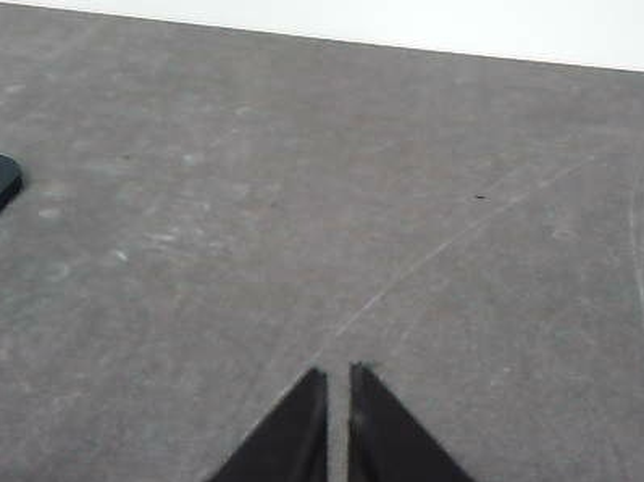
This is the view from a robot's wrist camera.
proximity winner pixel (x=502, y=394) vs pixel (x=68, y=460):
pixel (x=68, y=460)
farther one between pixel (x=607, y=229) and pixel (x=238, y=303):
pixel (x=607, y=229)
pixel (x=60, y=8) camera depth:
0.720m
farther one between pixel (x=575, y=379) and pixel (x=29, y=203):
pixel (x=29, y=203)
